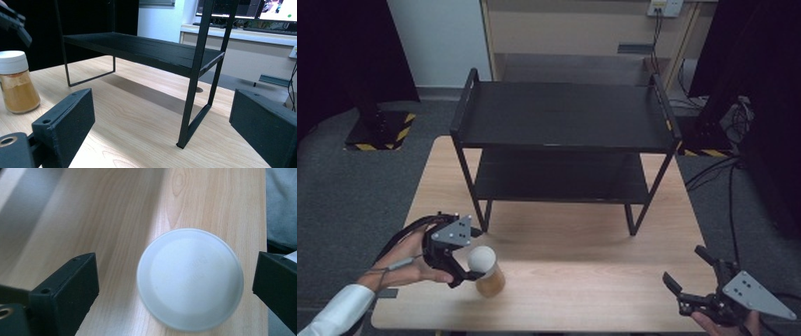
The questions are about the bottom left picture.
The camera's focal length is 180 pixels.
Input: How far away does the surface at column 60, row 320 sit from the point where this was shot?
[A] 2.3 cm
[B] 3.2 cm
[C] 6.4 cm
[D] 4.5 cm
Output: [C]
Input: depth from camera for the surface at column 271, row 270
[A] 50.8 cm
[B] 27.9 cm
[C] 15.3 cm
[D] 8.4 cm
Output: [D]
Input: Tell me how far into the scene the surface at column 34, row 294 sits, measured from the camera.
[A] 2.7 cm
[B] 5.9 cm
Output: [B]
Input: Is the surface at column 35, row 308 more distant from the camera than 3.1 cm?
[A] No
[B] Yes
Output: [B]
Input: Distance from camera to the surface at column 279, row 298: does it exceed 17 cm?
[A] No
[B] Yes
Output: [A]
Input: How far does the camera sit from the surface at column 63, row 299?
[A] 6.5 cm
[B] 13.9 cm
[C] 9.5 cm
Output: [A]
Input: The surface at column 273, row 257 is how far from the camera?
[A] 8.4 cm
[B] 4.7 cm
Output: [A]
